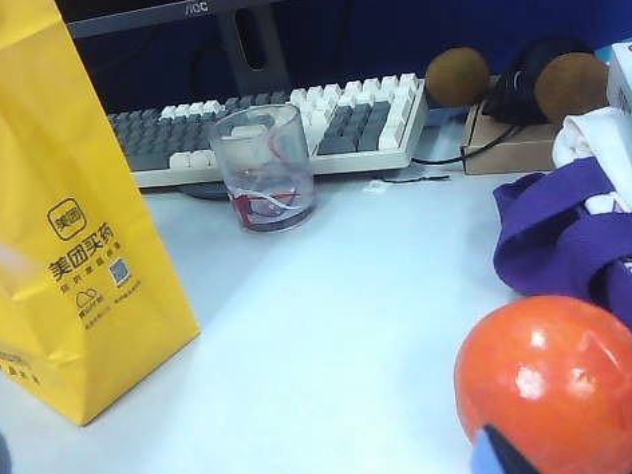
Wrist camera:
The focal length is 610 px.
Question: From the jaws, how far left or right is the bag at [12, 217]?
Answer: 5.6in to the left

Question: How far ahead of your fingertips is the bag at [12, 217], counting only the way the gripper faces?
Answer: 7.8in

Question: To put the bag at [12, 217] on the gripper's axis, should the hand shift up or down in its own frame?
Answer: down

